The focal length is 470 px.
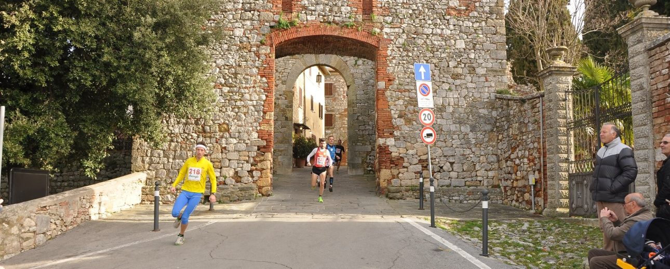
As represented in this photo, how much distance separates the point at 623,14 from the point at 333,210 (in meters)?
17.5

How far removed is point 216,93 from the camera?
44.5ft

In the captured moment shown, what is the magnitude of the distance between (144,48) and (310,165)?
1880 cm

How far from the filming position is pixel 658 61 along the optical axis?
728 cm

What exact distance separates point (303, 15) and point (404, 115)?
4.23 m

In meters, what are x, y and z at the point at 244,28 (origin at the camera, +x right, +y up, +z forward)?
(-2.64, 3.12, 13.80)

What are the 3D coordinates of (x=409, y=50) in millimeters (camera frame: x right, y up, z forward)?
(2224, 2503, 14039)

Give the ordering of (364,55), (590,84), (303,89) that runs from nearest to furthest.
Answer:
(590,84)
(364,55)
(303,89)

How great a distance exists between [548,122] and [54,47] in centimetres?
1083

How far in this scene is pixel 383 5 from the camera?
46.5ft

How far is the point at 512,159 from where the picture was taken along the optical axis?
13039mm

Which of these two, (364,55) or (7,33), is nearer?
(7,33)

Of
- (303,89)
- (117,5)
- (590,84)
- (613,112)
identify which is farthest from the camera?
(303,89)

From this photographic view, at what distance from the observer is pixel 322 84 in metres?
40.1

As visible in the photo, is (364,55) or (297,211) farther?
(364,55)

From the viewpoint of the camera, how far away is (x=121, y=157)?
14930mm

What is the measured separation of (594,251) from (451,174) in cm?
894

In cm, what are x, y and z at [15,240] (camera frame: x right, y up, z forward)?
(-501, -166, 737)

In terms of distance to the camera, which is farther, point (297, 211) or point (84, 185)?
point (84, 185)

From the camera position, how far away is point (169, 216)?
34.8 feet

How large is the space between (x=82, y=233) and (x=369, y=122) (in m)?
15.6

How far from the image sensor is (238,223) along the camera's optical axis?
9195mm

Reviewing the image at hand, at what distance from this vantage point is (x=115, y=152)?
15.0 m
